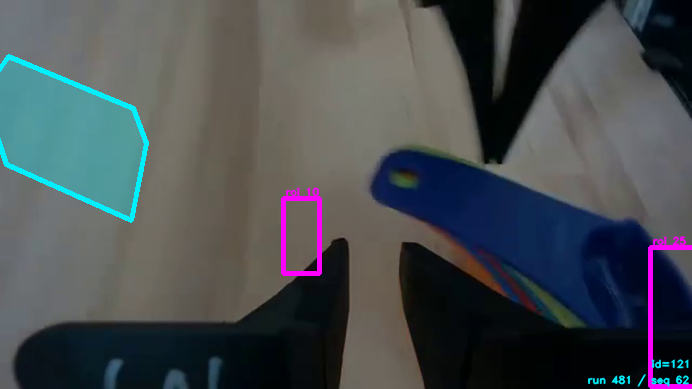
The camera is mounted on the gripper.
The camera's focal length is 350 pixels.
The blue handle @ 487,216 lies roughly 4.1 centimetres from the fingertips.
